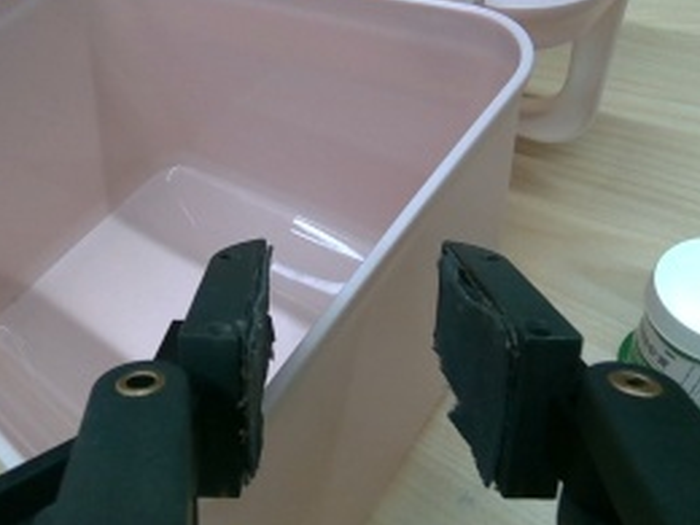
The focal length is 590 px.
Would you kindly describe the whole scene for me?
A dark two-jawed gripper is open around the rim of a pale pink, empty-looking container on a light wood-grain surface. To the right is part of a white-lidded container with some green on it, and behind the pink container is another pale item with what looks like a handle.
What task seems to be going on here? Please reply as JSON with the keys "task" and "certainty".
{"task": "gripping or moving the open pink container by its rim", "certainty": "medium"}
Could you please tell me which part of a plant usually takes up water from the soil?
The roots
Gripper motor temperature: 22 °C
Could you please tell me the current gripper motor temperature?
22 °C
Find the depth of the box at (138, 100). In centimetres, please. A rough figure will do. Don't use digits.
twenty-nine centimetres
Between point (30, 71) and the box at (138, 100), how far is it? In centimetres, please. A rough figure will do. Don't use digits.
six centimetres
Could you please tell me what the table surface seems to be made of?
The table surface seems to be made of light-coloured wood, or something with a wood-grain finish.
